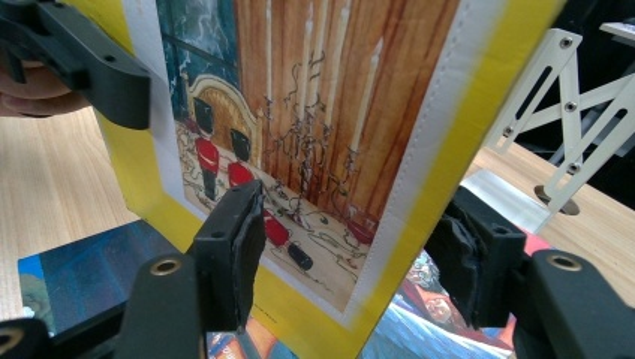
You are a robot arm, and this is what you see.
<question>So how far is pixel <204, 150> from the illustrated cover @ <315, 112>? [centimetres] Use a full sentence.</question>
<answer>Between pixel <204, 150> and the illustrated cover @ <315, 112>, the distance is 5.4 cm.</answer>
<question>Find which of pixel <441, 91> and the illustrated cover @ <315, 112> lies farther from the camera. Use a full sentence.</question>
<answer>Of pixel <441, 91> and the illustrated cover @ <315, 112>, the one with the larger depth is the illustrated cover @ <315, 112>.</answer>
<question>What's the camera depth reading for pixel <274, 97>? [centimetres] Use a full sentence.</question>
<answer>Seen from the camera, pixel <274, 97> lies at a depth of 8.7 cm.</answer>
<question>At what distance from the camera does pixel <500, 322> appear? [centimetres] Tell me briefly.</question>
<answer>Measured from the camera, pixel <500, 322> is 7.1 cm away.</answer>
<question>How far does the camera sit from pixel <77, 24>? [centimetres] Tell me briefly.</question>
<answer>The depth of pixel <77, 24> is 11.0 cm.</answer>
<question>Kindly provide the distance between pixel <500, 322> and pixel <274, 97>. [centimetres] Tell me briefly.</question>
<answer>Going straight from pixel <500, 322> to pixel <274, 97> covers 7.6 cm.</answer>
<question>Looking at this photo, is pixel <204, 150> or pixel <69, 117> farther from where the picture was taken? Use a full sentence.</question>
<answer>Of pixel <204, 150> and pixel <69, 117>, the one sitting further away is pixel <69, 117>.</answer>
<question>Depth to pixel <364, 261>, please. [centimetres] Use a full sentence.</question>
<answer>Seen from the camera, pixel <364, 261> lies at a depth of 9.3 cm.</answer>
